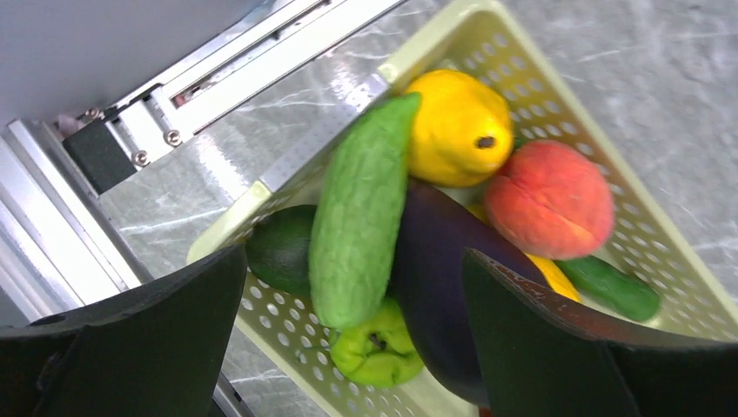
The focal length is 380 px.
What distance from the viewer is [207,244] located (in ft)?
0.642

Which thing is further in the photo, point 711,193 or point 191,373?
point 711,193

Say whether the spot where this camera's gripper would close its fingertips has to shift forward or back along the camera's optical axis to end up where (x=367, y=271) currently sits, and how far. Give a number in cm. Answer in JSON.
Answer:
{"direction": "forward", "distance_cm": 3.3}

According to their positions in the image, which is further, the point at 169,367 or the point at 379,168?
the point at 379,168

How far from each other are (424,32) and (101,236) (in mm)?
264

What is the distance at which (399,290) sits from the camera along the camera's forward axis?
0.201 metres

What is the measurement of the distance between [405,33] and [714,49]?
0.716 ft

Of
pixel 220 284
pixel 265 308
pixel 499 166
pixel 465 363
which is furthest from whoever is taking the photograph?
pixel 265 308

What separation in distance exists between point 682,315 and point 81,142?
45.3 centimetres

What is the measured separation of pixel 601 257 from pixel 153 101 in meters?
0.353

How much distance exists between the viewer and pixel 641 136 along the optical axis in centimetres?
27.1

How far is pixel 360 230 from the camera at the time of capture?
0.597ft

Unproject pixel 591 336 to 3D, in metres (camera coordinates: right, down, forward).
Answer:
(0.039, 0.022, 0.066)

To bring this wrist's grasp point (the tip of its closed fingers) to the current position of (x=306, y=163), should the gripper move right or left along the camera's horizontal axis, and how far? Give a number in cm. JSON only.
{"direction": "left", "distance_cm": 2.5}

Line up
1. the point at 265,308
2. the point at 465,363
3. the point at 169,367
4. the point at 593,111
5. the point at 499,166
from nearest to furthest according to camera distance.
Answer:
the point at 169,367 < the point at 465,363 < the point at 499,166 < the point at 265,308 < the point at 593,111

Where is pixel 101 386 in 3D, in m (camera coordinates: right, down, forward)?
(-0.050, 0.033, 0.069)

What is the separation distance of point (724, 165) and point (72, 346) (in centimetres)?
38.4

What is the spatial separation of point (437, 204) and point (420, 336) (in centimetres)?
7.1

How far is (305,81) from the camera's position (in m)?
0.260

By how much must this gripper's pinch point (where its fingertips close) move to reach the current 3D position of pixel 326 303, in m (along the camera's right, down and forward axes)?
(-0.014, 0.028, 0.034)

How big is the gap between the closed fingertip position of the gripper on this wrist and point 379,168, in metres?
0.053

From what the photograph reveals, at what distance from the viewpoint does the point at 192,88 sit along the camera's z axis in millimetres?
281

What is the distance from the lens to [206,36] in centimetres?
27.7

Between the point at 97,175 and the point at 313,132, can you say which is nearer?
the point at 313,132

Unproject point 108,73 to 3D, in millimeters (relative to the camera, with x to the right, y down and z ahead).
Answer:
(-181, -96, 258)

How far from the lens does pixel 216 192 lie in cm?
27.2

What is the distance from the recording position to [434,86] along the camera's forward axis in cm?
20.1
